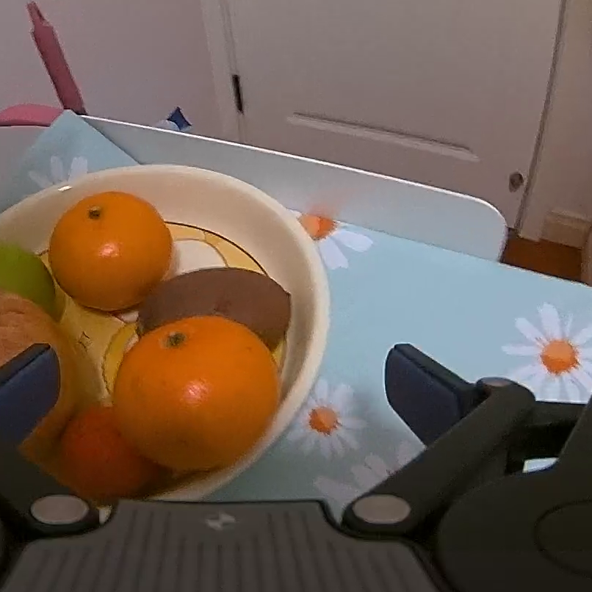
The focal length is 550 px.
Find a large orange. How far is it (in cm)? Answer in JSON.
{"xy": [196, 391], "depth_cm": 17.0}
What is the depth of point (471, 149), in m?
1.191
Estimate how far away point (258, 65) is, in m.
1.345
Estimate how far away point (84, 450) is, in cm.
18.6
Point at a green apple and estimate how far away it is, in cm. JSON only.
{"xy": [12, 268], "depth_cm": 24.7}
